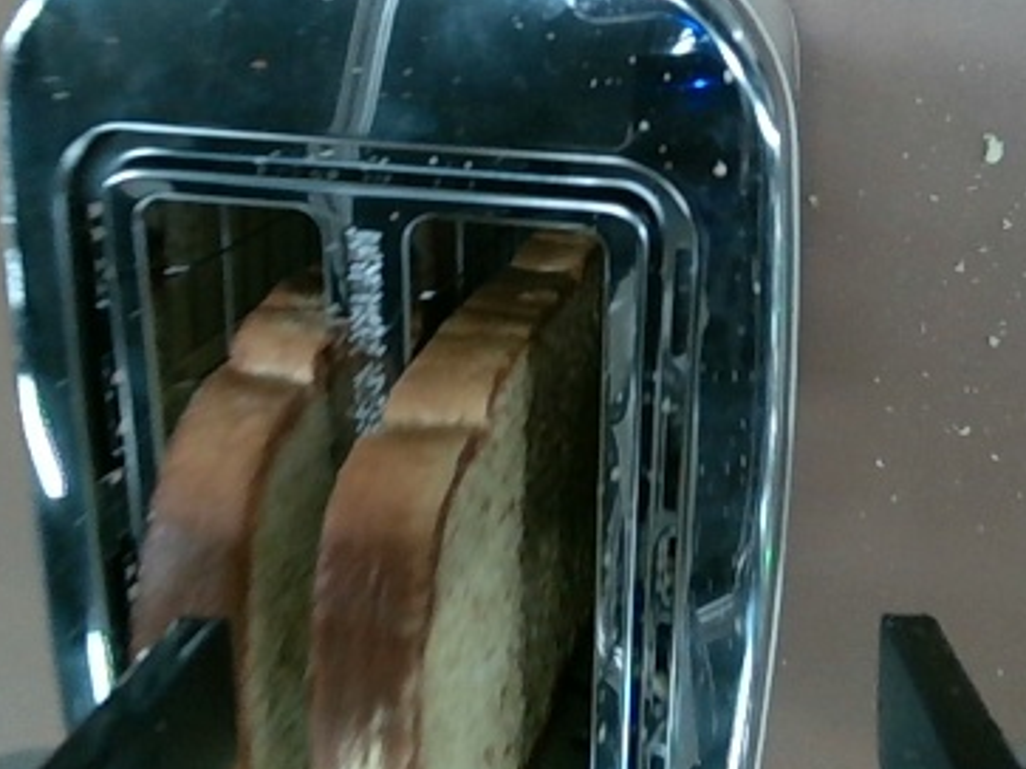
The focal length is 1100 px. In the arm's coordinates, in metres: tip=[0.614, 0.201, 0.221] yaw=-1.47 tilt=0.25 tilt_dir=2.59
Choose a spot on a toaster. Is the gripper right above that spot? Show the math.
Toaster: pixel (357, 77)
Spot straight below the gripper: (605, 498)
Error right in the picture ≈ -0.039 m
Error up in the picture ≈ 0.077 m
Picture right, in the arm's axes = (cos(yaw), sin(yaw)) = (cos(-1.47), sin(-1.47)) = (0.101, -0.995)
Picture up, in the arm's axes = (-sin(yaw), cos(yaw)) = (0.995, 0.101)
Move = error right × picture right + error up × picture up = -0.039 × (0.101, -0.995) + 0.077 × (0.995, 0.101) = (0.073, 0.047) m
New position = tip + move = (0.614, 0.201) + (0.073, 0.047) = (0.687, 0.248) m
Length of the move = √(0.073² + 0.047²) = 0.087 m
Lined up (within 0.02 m)? 0.087 ≥ 0.02, so no
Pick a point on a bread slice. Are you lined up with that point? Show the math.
Bread slice: pixel (453, 595)
Spot straight below the gripper: (605, 498)
Error right in the picture ≈ -0.021 m
Error up in the picture ≈ -0.004 m
Picture right, in the arm's axes = (cos(yaw), sin(yaw)) = (cos(-1.47), sin(-1.47)) = (0.101, -0.995)
Picture up, in the arm's axes = (-sin(yaw), cos(yaw)) = (0.995, 0.101)
Move = error right × picture right + error up × picture up = -0.021 × (0.101, -0.995) + (-0.004) × (0.995, 0.101) = (-0.006, 0.020) m
New position = tip + move = (0.614, 0.201) + (-0.006, 0.020) = (0.608, 0.221) m
Length of the move = √((-0.006)² + 0.020²) = 0.021 m
Lined up (within 0.02 m)? 0.021 ≥ 0.02, so no
